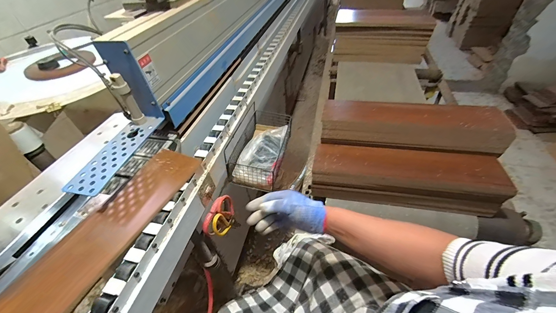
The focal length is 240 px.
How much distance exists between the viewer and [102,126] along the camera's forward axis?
2.096ft

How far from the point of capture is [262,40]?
122.3 centimetres

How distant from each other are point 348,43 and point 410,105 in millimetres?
883

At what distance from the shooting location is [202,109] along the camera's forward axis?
0.727 meters

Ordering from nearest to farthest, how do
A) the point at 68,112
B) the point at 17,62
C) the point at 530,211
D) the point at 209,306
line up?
the point at 209,306 → the point at 17,62 → the point at 530,211 → the point at 68,112

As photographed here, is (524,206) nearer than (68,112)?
Yes

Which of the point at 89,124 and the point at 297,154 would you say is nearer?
the point at 297,154

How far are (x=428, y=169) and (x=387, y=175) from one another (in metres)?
0.112

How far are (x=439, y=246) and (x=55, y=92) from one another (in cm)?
139.9

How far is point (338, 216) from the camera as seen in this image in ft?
1.415

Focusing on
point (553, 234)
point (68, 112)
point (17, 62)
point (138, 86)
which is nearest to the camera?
point (138, 86)

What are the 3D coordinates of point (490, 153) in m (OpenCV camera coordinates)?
(0.575, -0.007, 0.646)

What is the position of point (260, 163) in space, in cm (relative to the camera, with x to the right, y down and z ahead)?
(-5.4, 2.1, 71.7)

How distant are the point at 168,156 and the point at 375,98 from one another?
1131 mm

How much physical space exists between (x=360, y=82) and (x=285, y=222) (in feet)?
3.461

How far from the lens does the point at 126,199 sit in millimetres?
496

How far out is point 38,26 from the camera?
1680 mm

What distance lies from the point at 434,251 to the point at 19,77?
1595 mm

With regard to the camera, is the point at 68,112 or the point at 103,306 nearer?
the point at 103,306

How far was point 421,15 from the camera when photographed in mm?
1450

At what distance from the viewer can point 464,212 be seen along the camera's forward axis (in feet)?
2.142

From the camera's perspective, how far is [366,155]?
68.0 cm

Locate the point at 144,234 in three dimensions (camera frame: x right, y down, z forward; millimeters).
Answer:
(-239, 139, 428)
